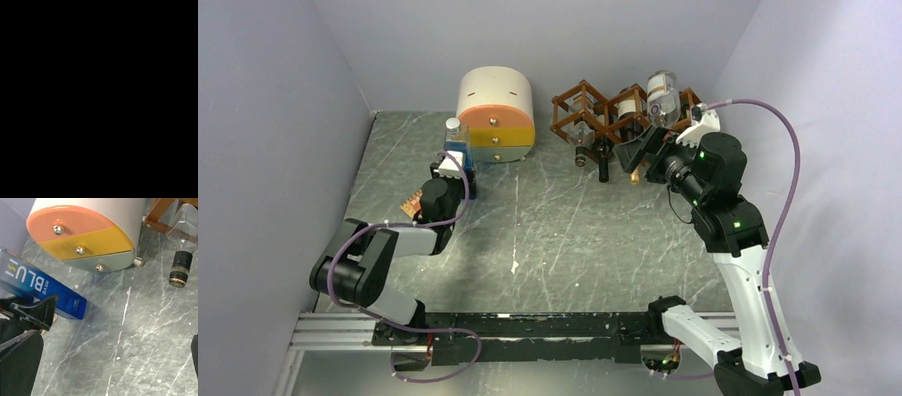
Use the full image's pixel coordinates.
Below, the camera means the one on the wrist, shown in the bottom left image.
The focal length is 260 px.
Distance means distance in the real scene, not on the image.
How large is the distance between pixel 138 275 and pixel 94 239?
155 mm

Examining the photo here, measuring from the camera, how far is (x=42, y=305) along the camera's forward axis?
0.554m

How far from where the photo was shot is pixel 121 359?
57.5cm

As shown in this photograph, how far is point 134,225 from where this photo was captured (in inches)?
21.76

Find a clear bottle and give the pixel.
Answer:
(185, 241)

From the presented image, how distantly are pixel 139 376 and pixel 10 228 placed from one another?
29.10 inches

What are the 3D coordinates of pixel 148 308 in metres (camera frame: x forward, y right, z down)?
(0.585, 0.114, 0.027)

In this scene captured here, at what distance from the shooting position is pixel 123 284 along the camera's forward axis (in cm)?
65.4

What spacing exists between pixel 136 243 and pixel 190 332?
220mm

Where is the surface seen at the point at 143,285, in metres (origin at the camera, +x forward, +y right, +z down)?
(0.618, 0.108, -0.028)

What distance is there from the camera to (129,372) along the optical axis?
1.810 feet

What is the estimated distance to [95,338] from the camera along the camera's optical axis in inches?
25.26

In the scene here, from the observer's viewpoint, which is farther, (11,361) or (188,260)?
(188,260)

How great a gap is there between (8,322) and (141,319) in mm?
280

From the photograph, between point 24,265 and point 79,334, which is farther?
point 79,334

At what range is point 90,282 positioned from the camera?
0.724 metres

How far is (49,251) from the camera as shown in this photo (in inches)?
25.12
